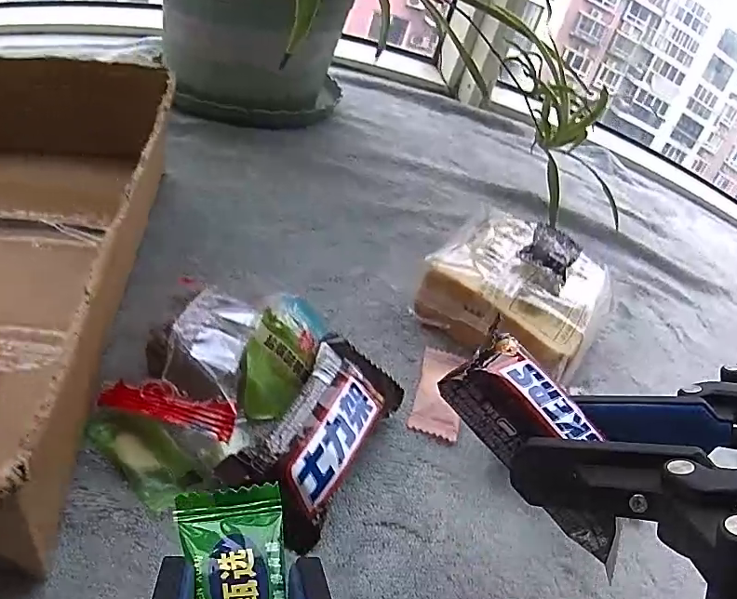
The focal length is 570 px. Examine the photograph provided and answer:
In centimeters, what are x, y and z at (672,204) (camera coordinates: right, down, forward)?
(37.0, -13.1, 62.0)

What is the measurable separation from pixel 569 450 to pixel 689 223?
0.600m

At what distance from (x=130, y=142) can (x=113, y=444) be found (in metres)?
0.191

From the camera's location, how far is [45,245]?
233mm

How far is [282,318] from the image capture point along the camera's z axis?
8.50 inches

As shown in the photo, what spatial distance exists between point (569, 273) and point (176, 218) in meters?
0.202

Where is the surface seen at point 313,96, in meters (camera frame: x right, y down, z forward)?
(-0.034, -0.152, 0.408)

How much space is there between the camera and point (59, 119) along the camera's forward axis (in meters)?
0.281

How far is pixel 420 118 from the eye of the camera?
495 millimetres

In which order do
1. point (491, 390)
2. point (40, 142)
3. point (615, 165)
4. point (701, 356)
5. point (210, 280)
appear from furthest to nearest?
1. point (615, 165)
2. point (701, 356)
3. point (40, 142)
4. point (210, 280)
5. point (491, 390)

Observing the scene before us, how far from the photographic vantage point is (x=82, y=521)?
6.02 inches

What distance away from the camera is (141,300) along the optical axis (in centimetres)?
23.3

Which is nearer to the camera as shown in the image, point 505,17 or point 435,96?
point 505,17

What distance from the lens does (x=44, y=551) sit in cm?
12.8

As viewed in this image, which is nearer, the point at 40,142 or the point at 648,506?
the point at 648,506

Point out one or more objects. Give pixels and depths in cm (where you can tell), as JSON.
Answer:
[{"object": "green candy", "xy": [236, 588], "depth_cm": 10.6}, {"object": "cardboard box", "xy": [65, 328]}, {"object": "plant pot", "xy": [252, 31], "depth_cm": 33.9}]

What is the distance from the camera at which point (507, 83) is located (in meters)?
0.607

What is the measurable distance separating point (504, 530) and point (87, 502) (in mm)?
155
